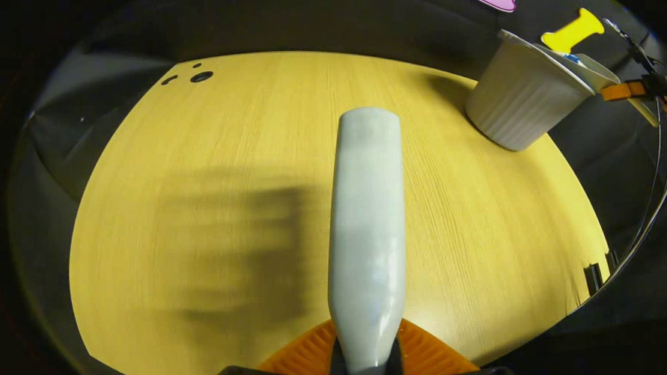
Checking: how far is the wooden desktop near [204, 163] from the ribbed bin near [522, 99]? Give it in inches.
Roughly 20.7 inches.
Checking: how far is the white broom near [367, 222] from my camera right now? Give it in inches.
About 4.2 inches from the camera.
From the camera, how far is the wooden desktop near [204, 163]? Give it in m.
The camera is 0.294 meters from the wooden desktop near [204, 163].
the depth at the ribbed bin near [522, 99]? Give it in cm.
The camera is 30.2 centimeters from the ribbed bin near [522, 99].
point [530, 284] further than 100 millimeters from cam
yes
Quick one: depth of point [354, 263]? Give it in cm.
Roughly 9.9 centimeters from the viewpoint.
